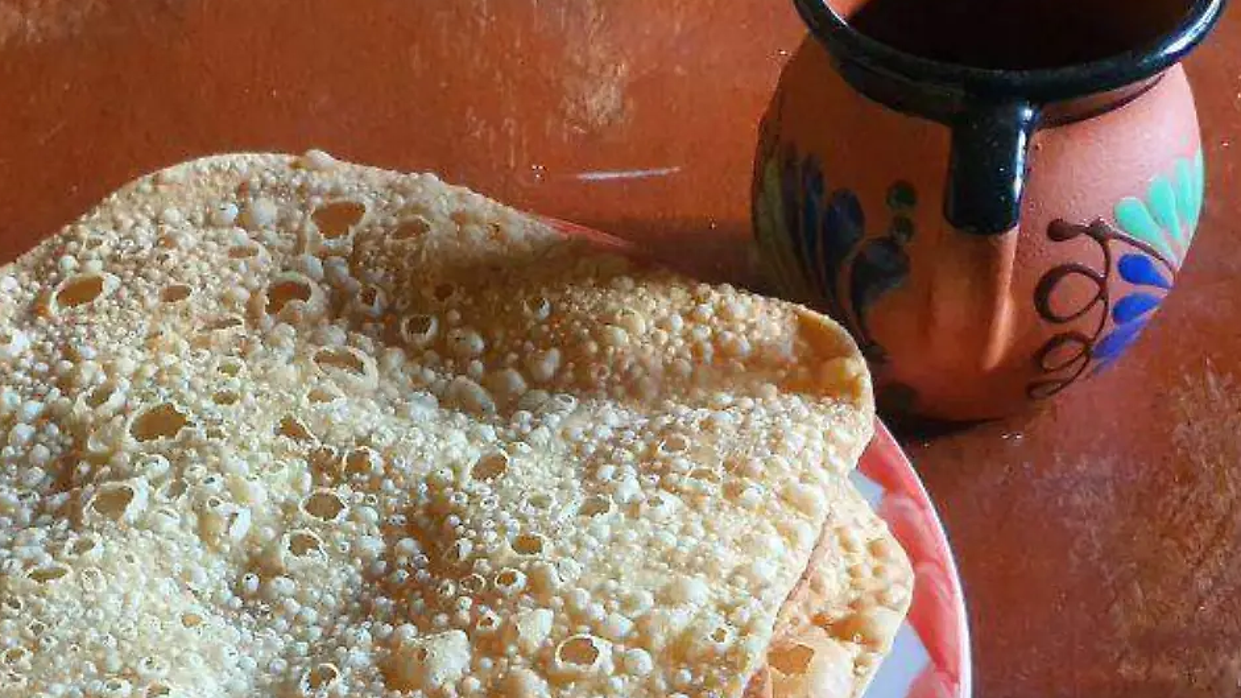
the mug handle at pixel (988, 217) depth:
45cm.
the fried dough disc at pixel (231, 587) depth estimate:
43cm.
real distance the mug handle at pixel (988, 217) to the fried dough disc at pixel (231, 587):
16cm.
